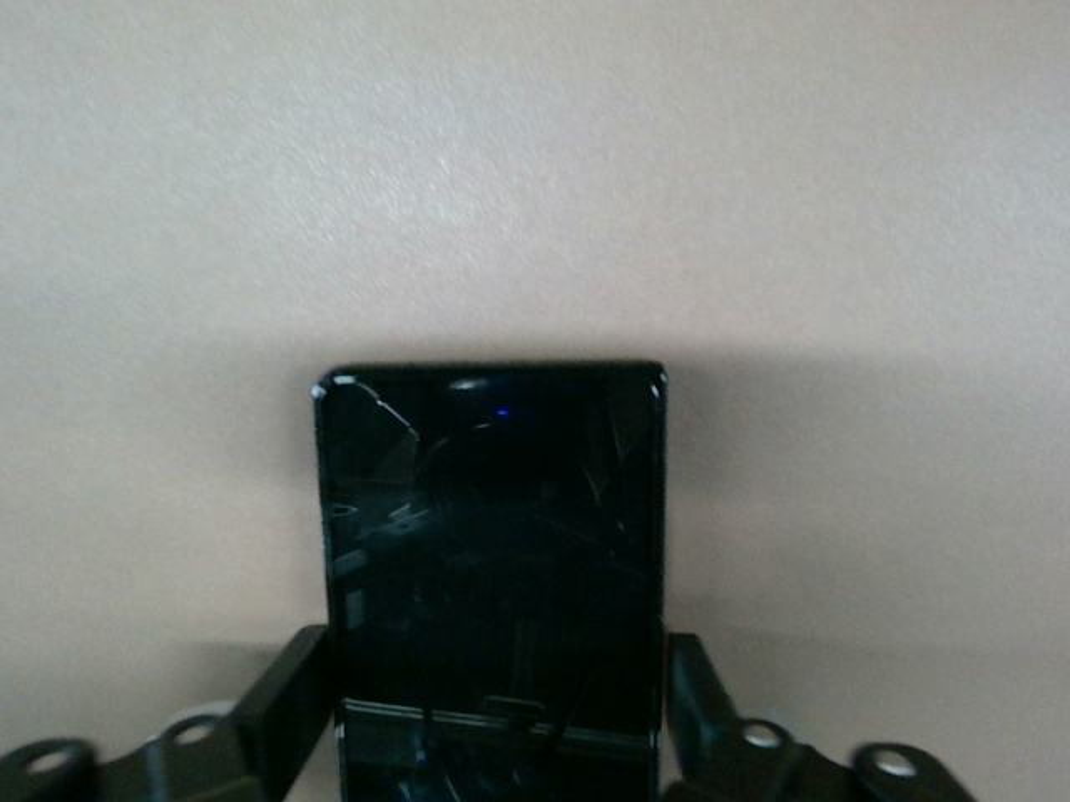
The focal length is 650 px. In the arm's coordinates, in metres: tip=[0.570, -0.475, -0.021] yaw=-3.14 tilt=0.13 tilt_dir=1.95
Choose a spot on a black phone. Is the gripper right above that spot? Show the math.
Black phone: at (492, 493)
Going straight down, the gripper lands at: (499, 653)
Gap right in the picture ~ 0.000 m
Gap up in the picture ~ 0.053 m
Picture right, in the arm's axes = (cos(yaw), sin(yaw)) = (cos(-3.14), sin(-3.14)) = (-1.000, -0.002)
Picture up, in the arm's axes = (-sin(yaw), cos(yaw)) = (0.002, -1.000)
Move = gap right * picture right + gap up * picture up = 0.000 * (-1.000, -0.002) + 0.053 * (0.002, -1.000) = (0.000, -0.053) m
Goal = tip + move = (0.570, -0.475) + (0.000, -0.053) = (0.570, -0.528) m
Distance to move = sqrt(0.000**2 + (-0.053)**2) = 0.053 m
Lined up (within 0.02 m)? 0.053 >= 0.02, so no
